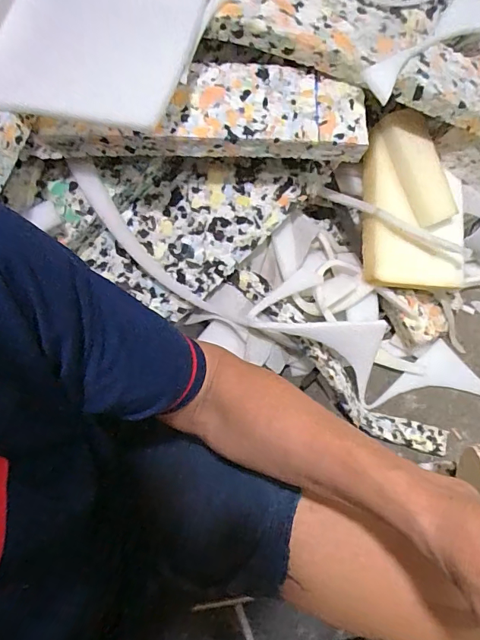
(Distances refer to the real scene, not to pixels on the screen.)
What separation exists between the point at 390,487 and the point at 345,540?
0.114 metres

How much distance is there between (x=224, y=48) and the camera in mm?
570

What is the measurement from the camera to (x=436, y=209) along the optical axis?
68.3 cm

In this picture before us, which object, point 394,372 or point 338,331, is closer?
point 338,331

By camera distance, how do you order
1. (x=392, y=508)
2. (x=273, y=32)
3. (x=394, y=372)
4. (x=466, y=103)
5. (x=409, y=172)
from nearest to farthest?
(x=392, y=508) → (x=273, y=32) → (x=466, y=103) → (x=409, y=172) → (x=394, y=372)

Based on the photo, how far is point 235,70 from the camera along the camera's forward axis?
568mm

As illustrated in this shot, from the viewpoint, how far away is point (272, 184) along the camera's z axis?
0.658m

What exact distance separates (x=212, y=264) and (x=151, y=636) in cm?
55.0

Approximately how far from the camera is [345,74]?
0.568m

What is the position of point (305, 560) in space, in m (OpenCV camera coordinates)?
(0.052, 0.189, 0.349)

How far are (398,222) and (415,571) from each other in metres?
0.492

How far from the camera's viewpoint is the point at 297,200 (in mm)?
668

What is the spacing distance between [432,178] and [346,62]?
226 mm

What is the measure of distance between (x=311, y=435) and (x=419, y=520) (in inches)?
3.33

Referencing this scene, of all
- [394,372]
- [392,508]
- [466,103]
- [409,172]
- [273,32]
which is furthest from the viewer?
[394,372]

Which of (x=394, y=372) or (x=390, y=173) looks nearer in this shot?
(x=390, y=173)

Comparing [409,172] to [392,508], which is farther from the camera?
[409,172]

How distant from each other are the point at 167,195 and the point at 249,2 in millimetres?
260

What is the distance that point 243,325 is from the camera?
65.6 cm

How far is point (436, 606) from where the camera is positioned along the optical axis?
304 millimetres

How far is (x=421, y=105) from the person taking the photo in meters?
0.610

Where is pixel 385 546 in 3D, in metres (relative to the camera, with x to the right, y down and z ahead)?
(0.108, 0.168, 0.330)

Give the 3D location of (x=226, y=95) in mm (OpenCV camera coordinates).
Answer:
(-17, -285, 563)
